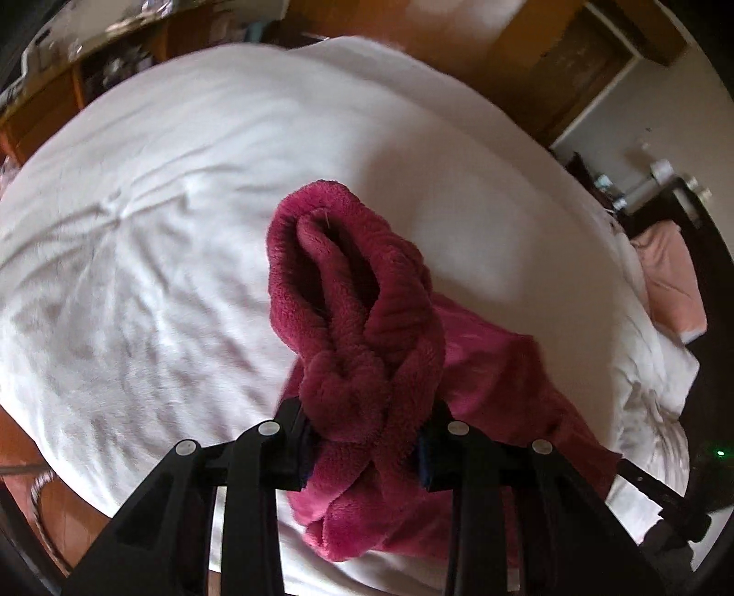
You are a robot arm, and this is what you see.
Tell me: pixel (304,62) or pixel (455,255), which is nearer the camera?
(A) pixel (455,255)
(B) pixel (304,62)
A

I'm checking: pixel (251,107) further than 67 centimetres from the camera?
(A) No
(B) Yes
A

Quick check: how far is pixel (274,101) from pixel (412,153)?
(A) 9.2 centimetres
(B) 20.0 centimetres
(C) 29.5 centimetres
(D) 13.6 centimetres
B

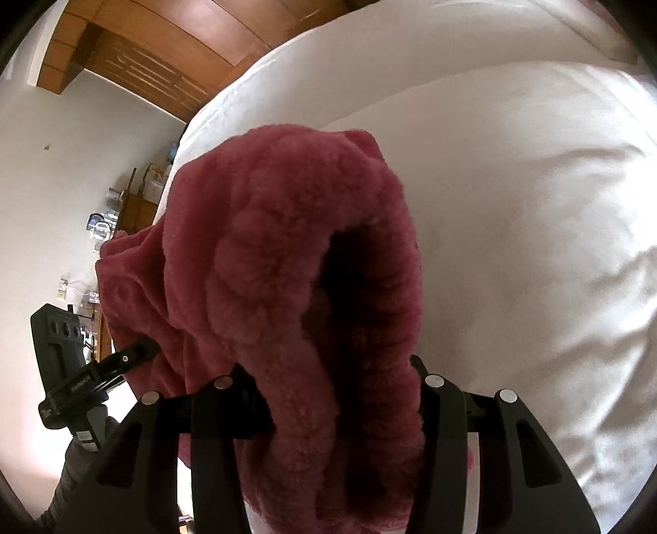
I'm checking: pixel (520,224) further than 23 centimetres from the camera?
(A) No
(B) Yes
A

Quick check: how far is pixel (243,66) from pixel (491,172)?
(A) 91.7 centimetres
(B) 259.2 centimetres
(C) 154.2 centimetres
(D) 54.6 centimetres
B

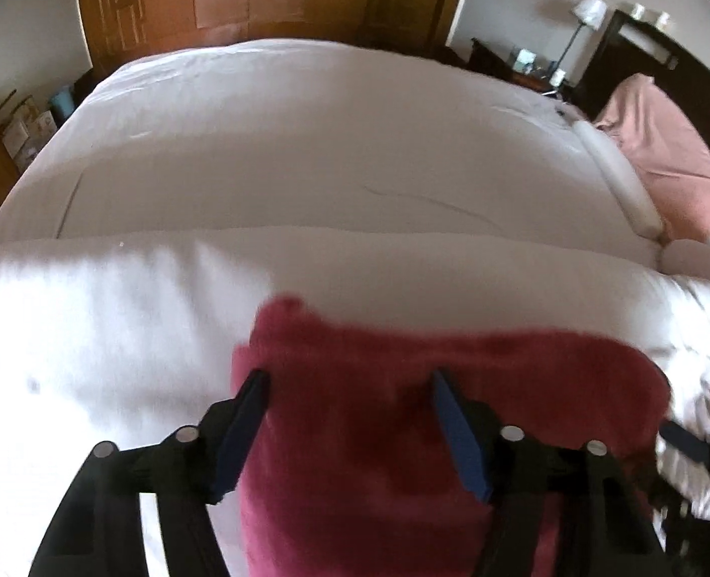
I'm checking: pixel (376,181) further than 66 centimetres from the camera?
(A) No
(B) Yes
A

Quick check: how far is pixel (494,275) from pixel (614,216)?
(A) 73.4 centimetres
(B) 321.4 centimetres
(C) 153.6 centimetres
A

